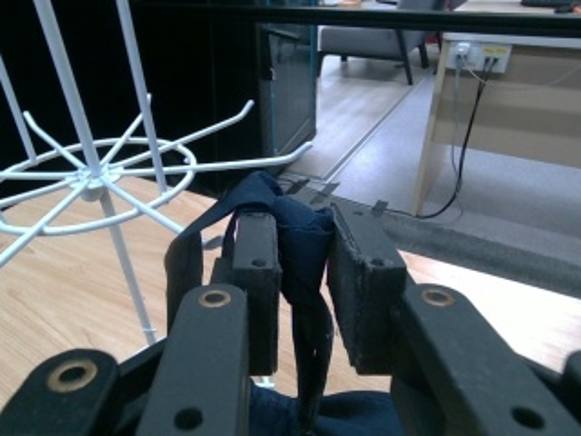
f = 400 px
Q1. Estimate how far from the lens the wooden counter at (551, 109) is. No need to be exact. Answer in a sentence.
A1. In camera coordinates, the wooden counter at (551, 109) has a depth of 1.2 m.

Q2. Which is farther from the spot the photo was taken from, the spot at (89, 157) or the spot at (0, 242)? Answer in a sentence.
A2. As for the spot at (89, 157) and the spot at (0, 242), the farther away is the spot at (0, 242).

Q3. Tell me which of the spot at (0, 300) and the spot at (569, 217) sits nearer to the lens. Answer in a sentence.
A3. In the depth comparison of the spot at (0, 300) and the spot at (569, 217), the closer one is the spot at (0, 300).

